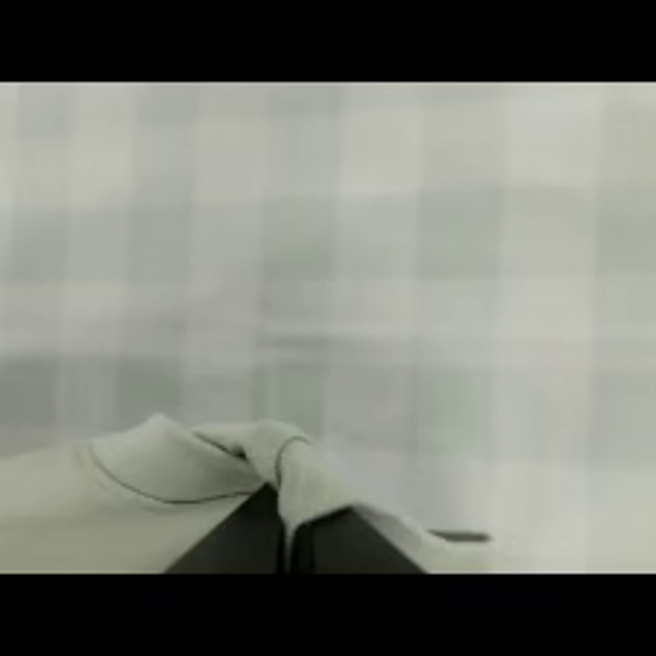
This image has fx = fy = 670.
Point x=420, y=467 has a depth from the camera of 314 millimetres.
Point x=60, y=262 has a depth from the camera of 380 millimetres.
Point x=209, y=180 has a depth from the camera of 357 millimetres.
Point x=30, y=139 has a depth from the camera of 387 millimetres.
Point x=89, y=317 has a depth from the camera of 373 millimetres.
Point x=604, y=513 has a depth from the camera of 288 millimetres.
